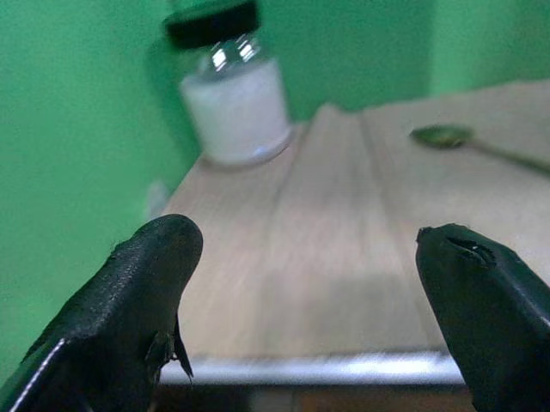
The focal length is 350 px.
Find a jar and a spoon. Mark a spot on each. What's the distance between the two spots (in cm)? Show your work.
Jar: at (232, 92), depth ≈ 34.5 cm
Spoon: at (440, 136), depth ≈ 34.1 cm
Gap across the image ≈ 20.9 cm
Depth gap = 34.5 - 34.1 = 0.4 cm
Distance = √(gap across the image² + depth gap²) = √(20.9² + 0.4²) = 20.9 cm
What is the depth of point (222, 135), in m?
0.37
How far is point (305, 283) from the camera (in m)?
0.24
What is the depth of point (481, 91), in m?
0.40
